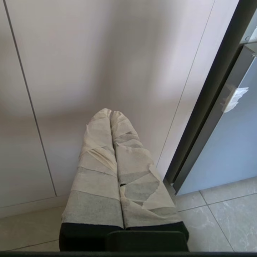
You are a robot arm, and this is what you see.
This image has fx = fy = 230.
Operator: Between the spot at (191, 75) and the spot at (251, 132), which is further from where the shot was taken?
Robot: The spot at (251, 132).
Operator: The spot at (8, 68) or the spot at (204, 229), farther from camera?
Robot: The spot at (204, 229).
Operator: Estimate the true distance between the spot at (204, 229) and the spot at (6, 233).
Robot: 35.7 inches.
Operator: Which is the more faraway one, the spot at (6, 233) or the spot at (19, 20)?
Robot: The spot at (6, 233).
Operator: Would you say the spot at (256, 41) sits under 20 inches away from the camera?
Robot: No.
Operator: How far is the spot at (8, 68) located from the spot at (19, 20)?
Robot: 4.6 inches.
